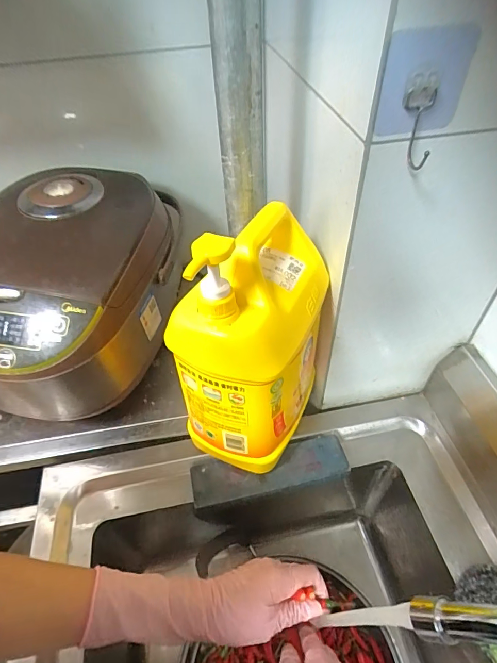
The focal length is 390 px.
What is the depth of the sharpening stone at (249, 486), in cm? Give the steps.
Endpoints: (192, 488), (345, 455)
Physical span ≈ 20.8 cm
Span in pixels = √((345 - 192)² + (488 - 455)²) = 157 px
Distance from the camera = focal length · physical span / span in pixels = 390 · 20.8 / 157 = 51.7 cm
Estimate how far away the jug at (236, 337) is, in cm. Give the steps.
Endpoints: (286, 206), (209, 454)
Physical span ≈ 28.5 cm
Span in pixels = √((286 - 209)² + (454 - 206)²) = 260 px
Distance from the camera = focal length · physical span / span in pixels = 390 · 28.5 / 260 = 42.8 cm
